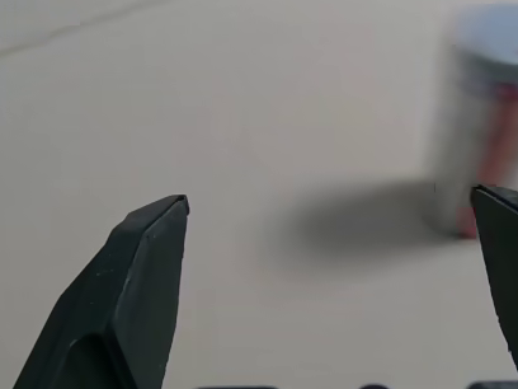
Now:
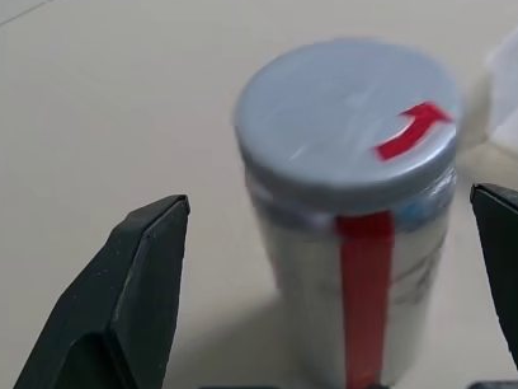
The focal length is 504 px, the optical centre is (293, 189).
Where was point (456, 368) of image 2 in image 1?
out of view
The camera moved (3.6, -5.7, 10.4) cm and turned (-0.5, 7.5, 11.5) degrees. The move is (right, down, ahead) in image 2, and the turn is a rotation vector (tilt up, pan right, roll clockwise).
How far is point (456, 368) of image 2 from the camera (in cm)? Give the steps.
In image 1: out of view, so can't triangulate
Estimated depth: about 20.1 cm
